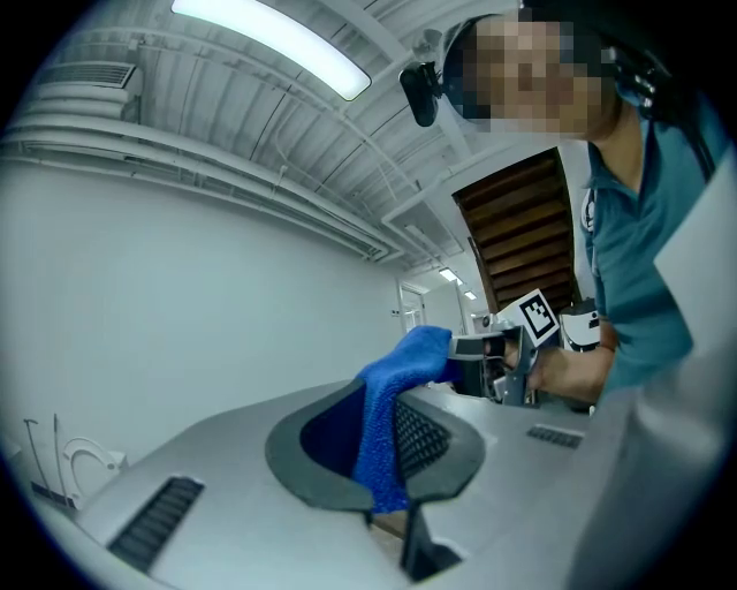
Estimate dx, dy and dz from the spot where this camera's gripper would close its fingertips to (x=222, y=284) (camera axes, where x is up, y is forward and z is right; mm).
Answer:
(132, 945, -1074)

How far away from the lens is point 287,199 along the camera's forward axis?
4.045 ft

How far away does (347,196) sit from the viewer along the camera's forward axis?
1616 millimetres

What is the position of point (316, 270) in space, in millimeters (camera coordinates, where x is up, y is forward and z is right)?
(241, 1658, -514)

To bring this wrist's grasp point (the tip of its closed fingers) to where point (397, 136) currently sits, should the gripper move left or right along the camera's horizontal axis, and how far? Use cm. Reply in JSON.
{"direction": "right", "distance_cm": 22.5}

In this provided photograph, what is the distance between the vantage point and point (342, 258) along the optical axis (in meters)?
1.934

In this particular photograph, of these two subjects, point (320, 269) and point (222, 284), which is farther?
point (320, 269)

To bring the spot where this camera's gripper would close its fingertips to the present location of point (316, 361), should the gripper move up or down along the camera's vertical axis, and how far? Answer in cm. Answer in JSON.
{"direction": "down", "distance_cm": 52.6}

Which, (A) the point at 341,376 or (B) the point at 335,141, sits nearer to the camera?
(B) the point at 335,141

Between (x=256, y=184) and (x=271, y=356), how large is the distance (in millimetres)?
1314

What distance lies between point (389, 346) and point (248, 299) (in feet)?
5.368

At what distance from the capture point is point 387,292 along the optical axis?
92.71 inches

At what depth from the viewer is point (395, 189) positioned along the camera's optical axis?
1.551 meters

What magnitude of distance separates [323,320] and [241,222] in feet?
3.725

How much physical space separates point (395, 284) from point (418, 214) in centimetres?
103.7

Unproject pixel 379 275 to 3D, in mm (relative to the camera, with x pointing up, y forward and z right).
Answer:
(252, 2317, 149)

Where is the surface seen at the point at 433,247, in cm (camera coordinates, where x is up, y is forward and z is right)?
(60.9, 210.4, 83.4)

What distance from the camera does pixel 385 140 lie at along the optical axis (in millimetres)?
1111

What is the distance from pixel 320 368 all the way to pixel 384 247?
1463mm

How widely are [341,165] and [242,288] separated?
1310 mm

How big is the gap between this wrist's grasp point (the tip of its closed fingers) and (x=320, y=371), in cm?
151.4

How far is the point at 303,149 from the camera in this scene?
1.119 meters

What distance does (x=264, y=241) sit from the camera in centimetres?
134.9

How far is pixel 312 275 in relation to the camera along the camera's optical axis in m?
1.615
